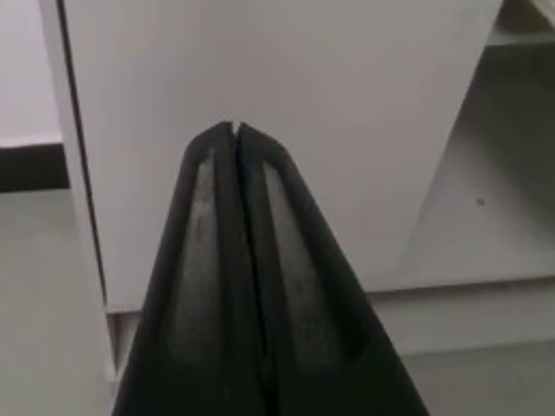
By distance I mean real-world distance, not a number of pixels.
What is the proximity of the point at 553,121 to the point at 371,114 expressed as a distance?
402 millimetres

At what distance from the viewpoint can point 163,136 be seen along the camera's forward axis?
1.515 ft

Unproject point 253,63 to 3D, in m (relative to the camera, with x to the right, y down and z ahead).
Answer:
(-0.017, -0.091, 0.435)

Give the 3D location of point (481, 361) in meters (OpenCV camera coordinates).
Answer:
(0.222, 0.171, 0.821)

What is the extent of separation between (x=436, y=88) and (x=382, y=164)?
74mm

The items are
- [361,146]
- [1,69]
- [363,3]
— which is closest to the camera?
[363,3]

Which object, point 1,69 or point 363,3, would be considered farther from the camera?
point 1,69

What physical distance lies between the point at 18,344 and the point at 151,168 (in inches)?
14.48

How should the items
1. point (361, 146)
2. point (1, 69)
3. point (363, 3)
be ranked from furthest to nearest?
point (1, 69), point (361, 146), point (363, 3)

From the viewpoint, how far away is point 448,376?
80.3 cm

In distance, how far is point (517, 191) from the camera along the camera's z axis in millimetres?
757

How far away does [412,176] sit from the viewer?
55.6 centimetres

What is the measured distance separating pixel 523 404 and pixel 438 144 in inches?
15.72

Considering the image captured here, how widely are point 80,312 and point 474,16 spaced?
526mm

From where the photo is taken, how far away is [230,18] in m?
0.405

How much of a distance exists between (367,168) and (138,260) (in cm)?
19.4

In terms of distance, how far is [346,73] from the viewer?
18.10 inches

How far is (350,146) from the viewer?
0.515m

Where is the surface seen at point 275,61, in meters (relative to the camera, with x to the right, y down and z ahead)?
(-0.003, -0.093, 0.438)

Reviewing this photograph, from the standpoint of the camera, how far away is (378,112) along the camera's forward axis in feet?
1.622

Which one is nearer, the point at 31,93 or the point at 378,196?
the point at 378,196

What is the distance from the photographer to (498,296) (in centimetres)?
84.8
